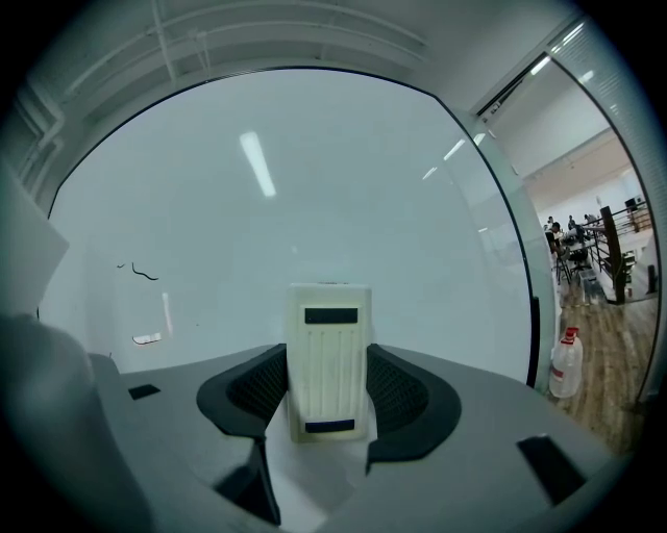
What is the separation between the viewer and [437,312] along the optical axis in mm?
133

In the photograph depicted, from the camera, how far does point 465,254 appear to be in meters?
0.154

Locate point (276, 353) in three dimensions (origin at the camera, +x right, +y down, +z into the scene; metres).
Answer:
(-0.032, 0.050, 0.081)

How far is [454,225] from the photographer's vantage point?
6.28 inches

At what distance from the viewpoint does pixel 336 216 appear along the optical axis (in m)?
0.134

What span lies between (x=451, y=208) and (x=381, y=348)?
0.622ft

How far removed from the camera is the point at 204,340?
0.101 metres

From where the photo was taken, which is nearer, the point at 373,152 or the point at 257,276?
the point at 257,276

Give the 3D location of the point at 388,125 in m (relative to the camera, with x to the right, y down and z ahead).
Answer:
(0.082, -0.208, 0.177)

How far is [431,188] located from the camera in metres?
0.164

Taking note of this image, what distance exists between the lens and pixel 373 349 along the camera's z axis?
0.287 feet

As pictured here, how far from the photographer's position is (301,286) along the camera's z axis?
0.096m

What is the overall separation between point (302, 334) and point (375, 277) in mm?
74

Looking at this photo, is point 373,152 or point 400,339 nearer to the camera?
point 400,339

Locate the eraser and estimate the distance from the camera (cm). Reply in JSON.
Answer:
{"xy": [328, 364], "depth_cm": 8.6}

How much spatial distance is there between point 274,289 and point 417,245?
0.137m

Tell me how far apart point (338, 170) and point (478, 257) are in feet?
0.667
